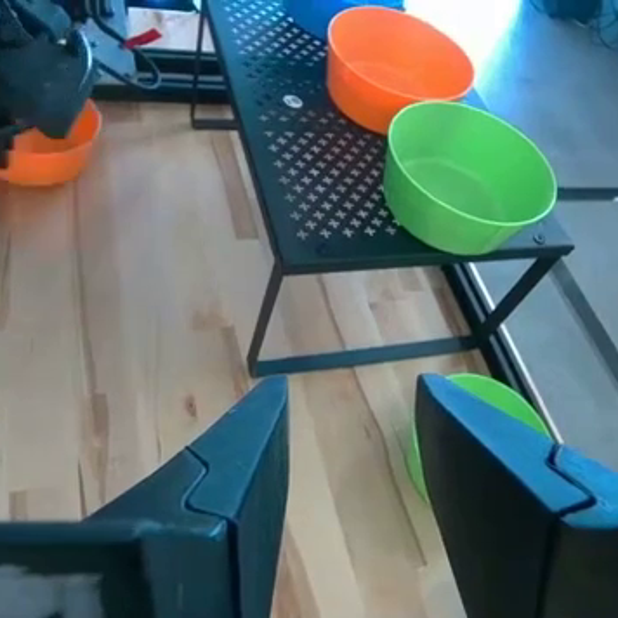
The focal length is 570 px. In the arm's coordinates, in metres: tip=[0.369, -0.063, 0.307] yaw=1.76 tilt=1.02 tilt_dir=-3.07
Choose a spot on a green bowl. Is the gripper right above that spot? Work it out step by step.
Green bowl: pixel (471, 183)
Spot straight below the gripper: below the image
Gap right in the image: about 0.142 m
Gap up in the image: about 0.280 m
Image right, in the arm's axes = (cos(yaw), sin(yaw)) = (cos(1.76), sin(1.76)) = (-0.188, 0.982)
Image up, in the arm's axes = (-sin(yaw), cos(yaw)) = (-0.982, -0.188)
Move = gap right * image right + gap up * image up = 0.142 * (-0.188, 0.982) + 0.280 * (-0.982, -0.188) = (-0.302, 0.087) m
Target = tip + move = (0.369, -0.063) + (-0.302, 0.087) = (0.067, 0.024) m
Distance to move = sqrt((-0.302)^2 + 0.087^2) = 0.314 m
Lined up (within 0.02 m)? 0.314 >= 0.02, so no
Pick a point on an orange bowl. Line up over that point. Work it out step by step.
Orange bowl: pixel (401, 66)
Spot straight below the gripper: below the image
Gap right in the image: about 0.091 m
Gap up in the image: about 0.391 m
Image right, in the arm's axes = (cos(yaw), sin(yaw)) = (cos(1.76), sin(1.76)) = (-0.188, 0.982)
Image up, in the arm's axes = (-sin(yaw), cos(yaw)) = (-0.982, -0.188)
Move = gap right * image right + gap up * image up = 0.091 * (-0.188, 0.982) + 0.391 * (-0.982, -0.188) = (-0.401, 0.016) m
Target = tip + move = (0.369, -0.063) + (-0.401, 0.016) = (-0.032, -0.047) m
Distance to move = sqrt((-0.401)^2 + 0.016^2) = 0.401 m
Lined up before the move (within 0.02 m)? 0.401 >= 0.02, so no
